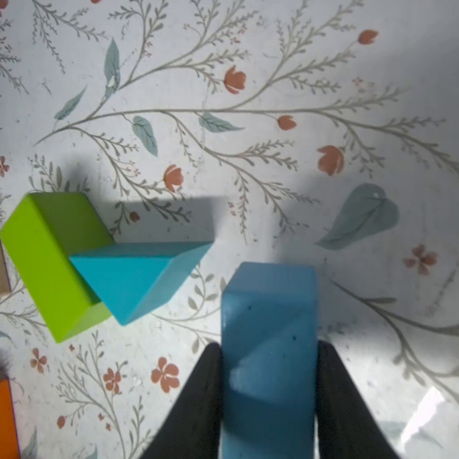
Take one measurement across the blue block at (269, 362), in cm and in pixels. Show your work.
Physical span ~ 2.6 cm
Opposite edges: (223, 362), (316, 362)
Span in the image = 316 - 223 = 93 px
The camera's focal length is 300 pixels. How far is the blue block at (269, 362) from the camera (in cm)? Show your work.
Depth = focal length * physical span / span in the image = 300 * 2.6 / 93 = 8.4 cm
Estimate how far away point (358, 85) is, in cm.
12.0
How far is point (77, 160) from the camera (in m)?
0.167
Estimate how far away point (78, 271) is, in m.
0.132
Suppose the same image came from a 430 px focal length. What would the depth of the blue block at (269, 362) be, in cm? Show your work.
Depth = focal length * physical span / span in the image = 430 * 2.6 / 93 = 12.0 cm
